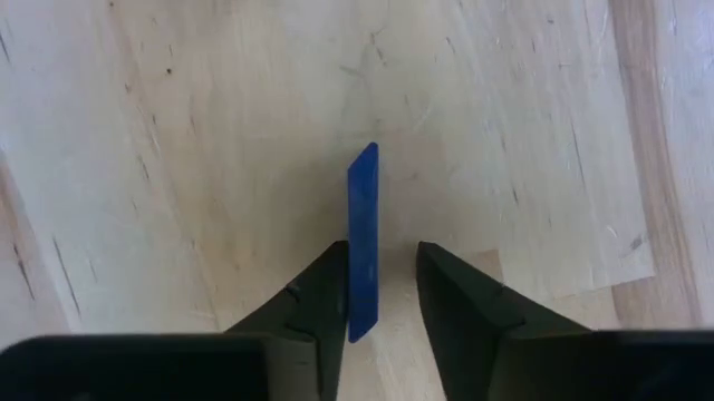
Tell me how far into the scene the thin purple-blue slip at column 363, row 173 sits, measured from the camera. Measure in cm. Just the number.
8.7

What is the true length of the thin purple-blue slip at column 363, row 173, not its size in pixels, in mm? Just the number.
46

